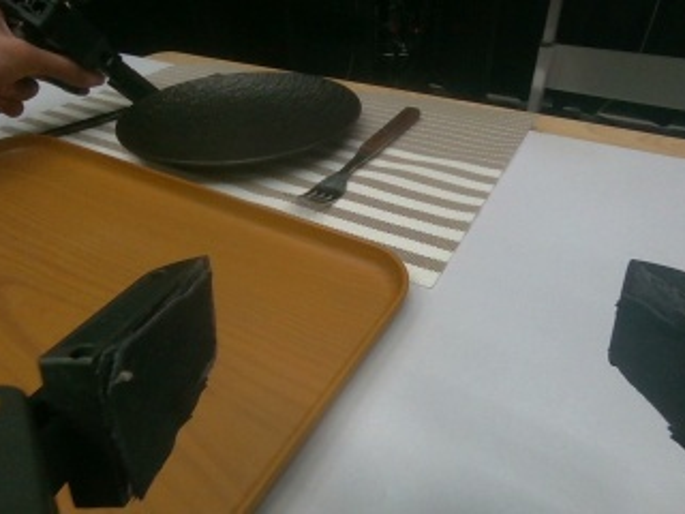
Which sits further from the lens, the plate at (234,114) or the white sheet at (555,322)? The plate.
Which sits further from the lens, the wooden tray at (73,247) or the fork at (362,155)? The fork.
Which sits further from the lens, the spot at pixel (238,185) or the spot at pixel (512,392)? The spot at pixel (238,185).
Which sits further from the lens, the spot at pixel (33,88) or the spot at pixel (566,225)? The spot at pixel (33,88).
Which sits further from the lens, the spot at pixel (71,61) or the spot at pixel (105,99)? The spot at pixel (105,99).
